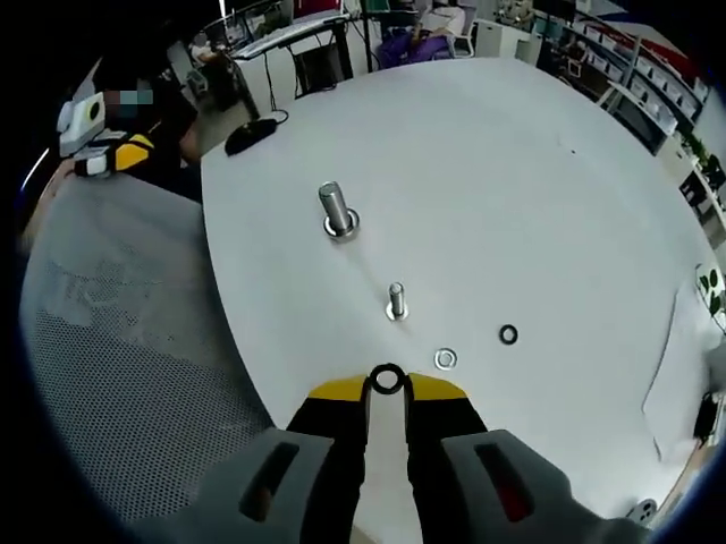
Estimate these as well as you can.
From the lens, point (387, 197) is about 271 mm away.
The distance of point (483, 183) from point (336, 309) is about 235 mm.
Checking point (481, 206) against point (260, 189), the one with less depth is point (481, 206).
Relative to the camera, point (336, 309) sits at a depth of 219 mm.
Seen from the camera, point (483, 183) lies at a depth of 271 mm.
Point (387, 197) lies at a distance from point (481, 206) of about 112 mm.
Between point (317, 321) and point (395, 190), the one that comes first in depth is point (317, 321).
